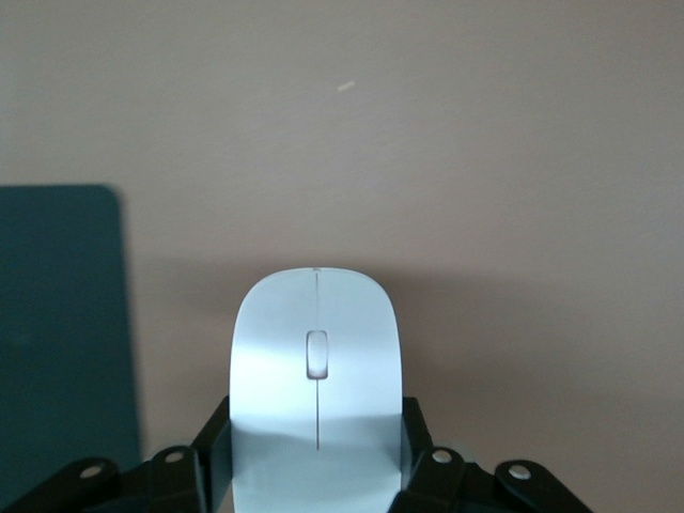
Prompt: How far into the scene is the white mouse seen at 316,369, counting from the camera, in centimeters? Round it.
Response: 14

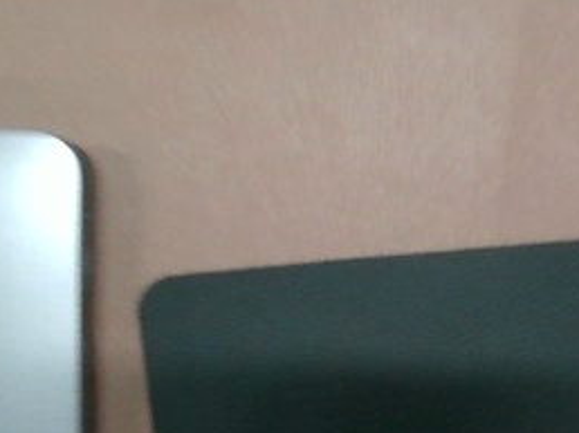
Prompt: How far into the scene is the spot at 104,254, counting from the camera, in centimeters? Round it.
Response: 26

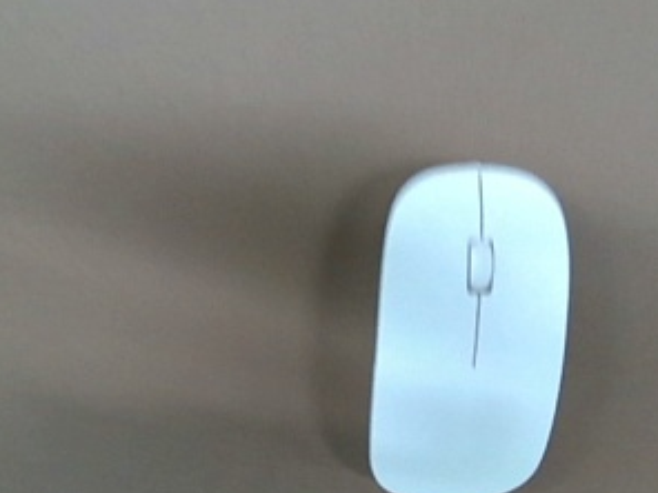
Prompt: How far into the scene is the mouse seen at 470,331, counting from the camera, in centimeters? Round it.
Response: 26

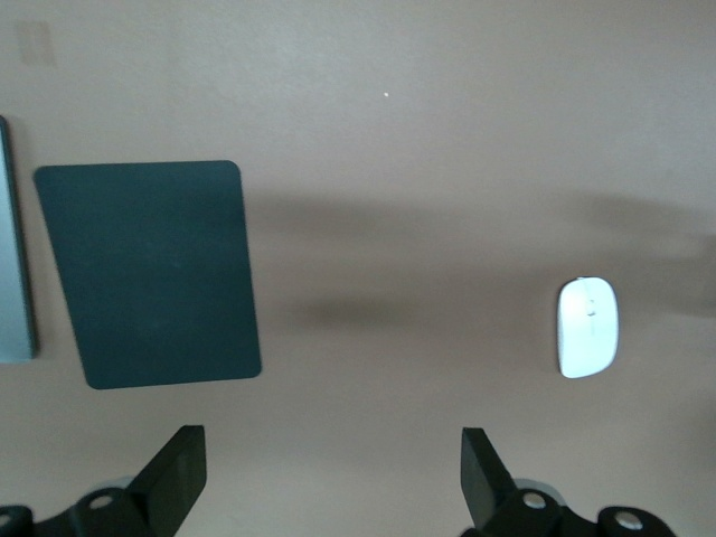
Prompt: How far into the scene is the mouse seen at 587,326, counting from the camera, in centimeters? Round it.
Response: 43

